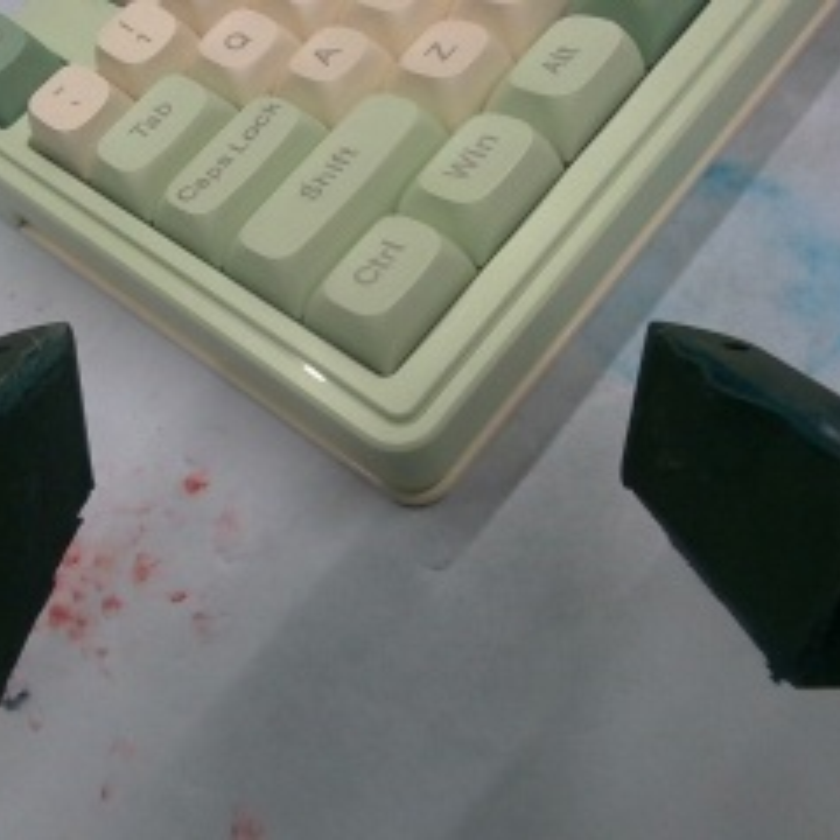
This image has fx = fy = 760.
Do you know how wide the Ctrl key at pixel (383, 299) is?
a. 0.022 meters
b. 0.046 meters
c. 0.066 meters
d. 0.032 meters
a

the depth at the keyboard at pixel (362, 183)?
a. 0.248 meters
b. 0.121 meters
b

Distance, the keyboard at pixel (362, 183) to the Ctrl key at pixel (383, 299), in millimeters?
23 millimeters

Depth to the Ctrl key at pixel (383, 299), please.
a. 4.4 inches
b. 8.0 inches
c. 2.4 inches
a

